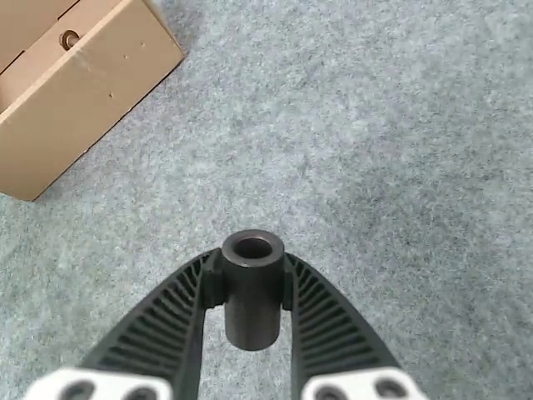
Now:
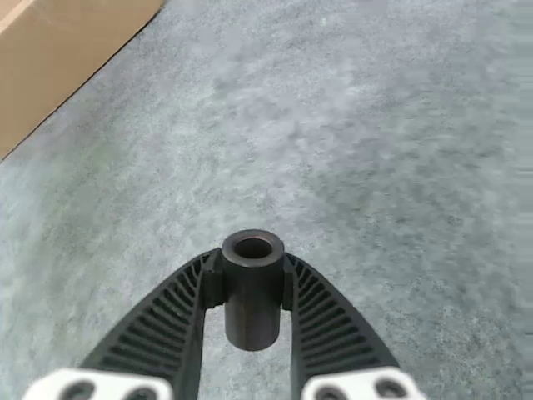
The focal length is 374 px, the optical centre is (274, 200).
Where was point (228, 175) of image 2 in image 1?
[244, 204]
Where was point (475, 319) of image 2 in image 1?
[485, 338]
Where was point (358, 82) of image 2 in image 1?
[366, 115]
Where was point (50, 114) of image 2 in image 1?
[84, 152]
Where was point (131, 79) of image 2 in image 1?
[157, 120]
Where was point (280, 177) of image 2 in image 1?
[292, 205]
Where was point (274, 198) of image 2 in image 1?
[287, 225]
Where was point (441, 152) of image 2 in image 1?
[445, 177]
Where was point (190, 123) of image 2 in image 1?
[209, 157]
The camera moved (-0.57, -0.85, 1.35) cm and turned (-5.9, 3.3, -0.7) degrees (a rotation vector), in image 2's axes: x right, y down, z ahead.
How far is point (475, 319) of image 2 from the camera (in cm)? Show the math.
In image 1: (485, 338)
Lens distortion: small
Without the rotation = (485, 338) rotated by (5.9, -3.3, 0.7) degrees = (450, 295)
Disparity in x = 450 - 475 = -25 px
Pixels from centre = 450 - 274 = 176 px
Depth = (focal length * move right - pixels from centre * move ahead) / disparity = (374 * (-0.57) - 176 * 1.35) / (-25) = (-213.18 - 237.6) / (-25) = -450.78 / (-25) = 18.0 cm
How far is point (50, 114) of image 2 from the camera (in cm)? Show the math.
In image 1: (84, 152)
Lens distortion: small
Without the rotation = (84, 152) rotated by (5.9, -3.3, 0.7) degrees = (53, 107)
Disparity in y = 107 - 114 = -7 px, too small to triangulate
Estimated depth ≈ 29.5 cm
